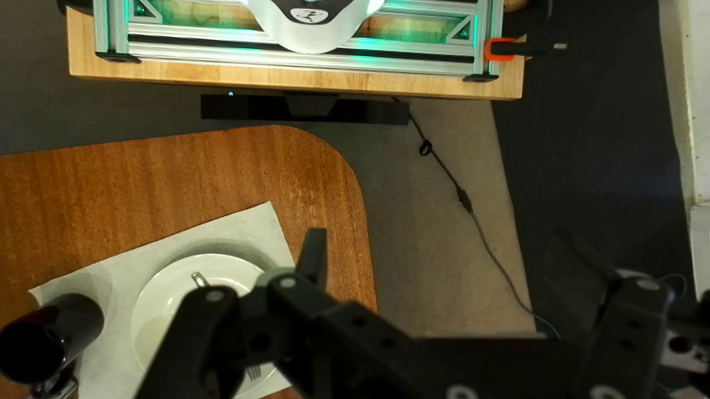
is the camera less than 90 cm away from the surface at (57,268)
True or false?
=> true
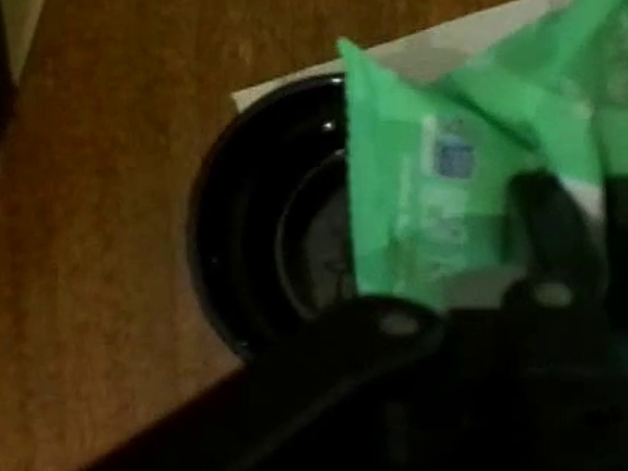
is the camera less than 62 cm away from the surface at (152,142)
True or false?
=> true
